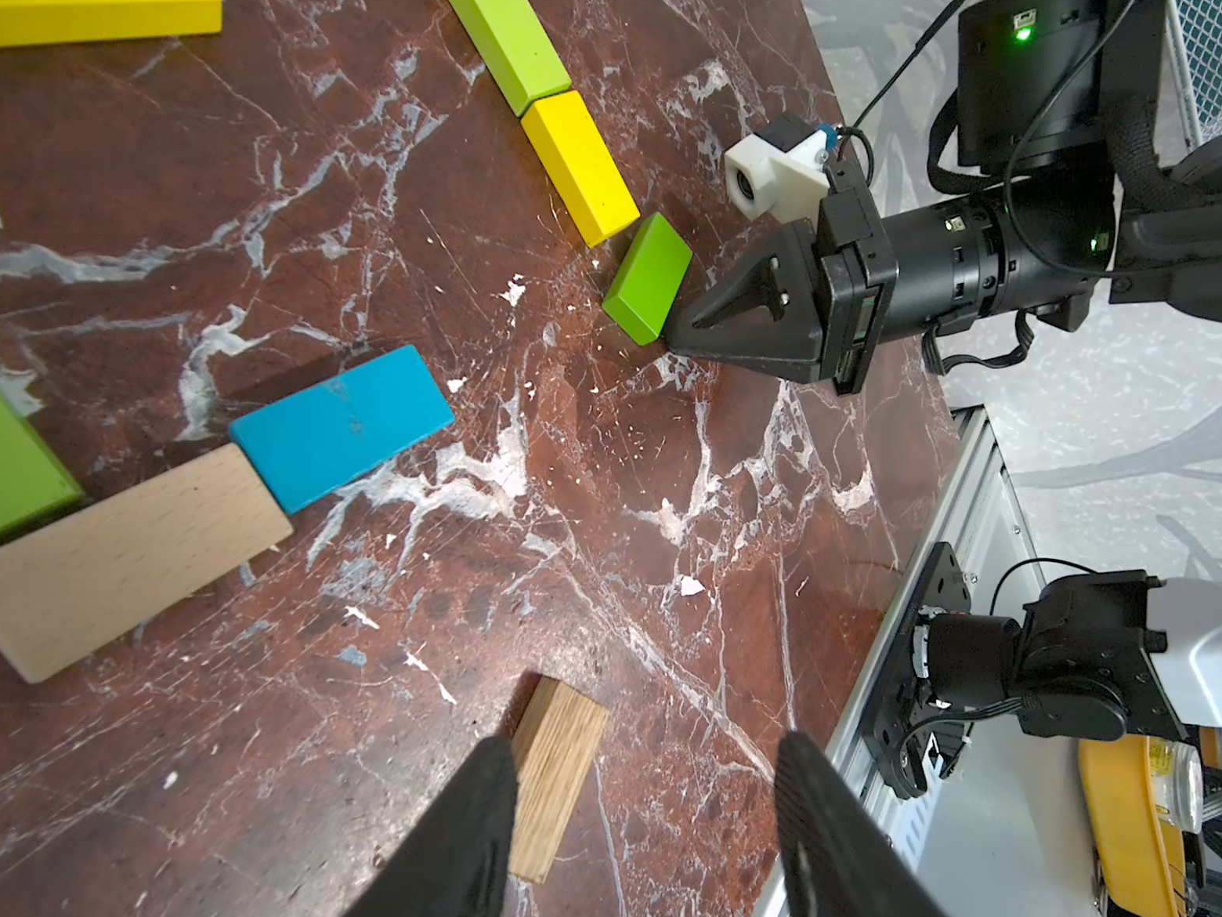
(1) check: width of the yellow block located at column 580, row 165 < 20 mm?
Solution: no
(2) Pick the farther one: the yellow block located at column 580, row 165 or the table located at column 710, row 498. Reply in plain English.
Solution: Of the yellow block located at column 580, row 165 and the table, the one sitting further away is the table.
(3) From where this photo was taken, how far away is the oak block located at column 556, row 777? In millimetres, please. Reply in plain English.
Solution: The distance from the camera to the oak block located at column 556, row 777 is 200 mm.
(4) I'd like to know the distance between the yellow block located at column 580, row 165 and the green block located at column 646, row 279. In millimetres, please. Reply in plain English.
Solution: Measured in 3D, the distance from the yellow block located at column 580, row 165 to the green block located at column 646, row 279 is 57 mm.
